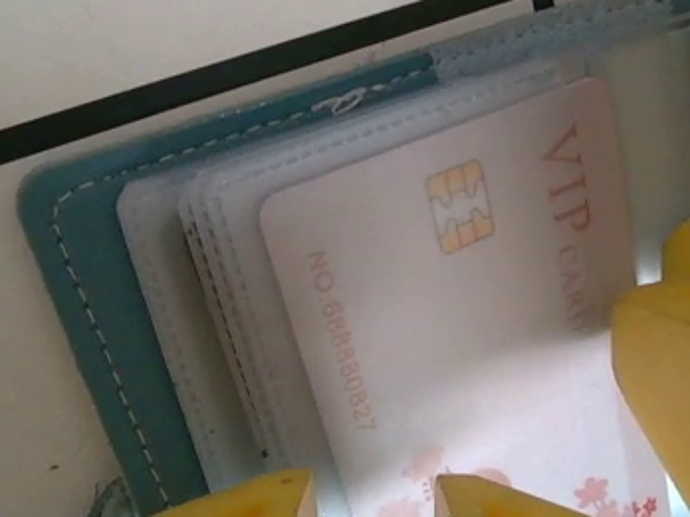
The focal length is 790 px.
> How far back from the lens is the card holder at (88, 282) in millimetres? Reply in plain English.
About 98 millimeters.
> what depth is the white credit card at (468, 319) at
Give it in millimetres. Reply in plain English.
The white credit card at (468, 319) sits about 111 millimeters away.
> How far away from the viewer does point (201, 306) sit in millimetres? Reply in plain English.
That's 98 millimeters.
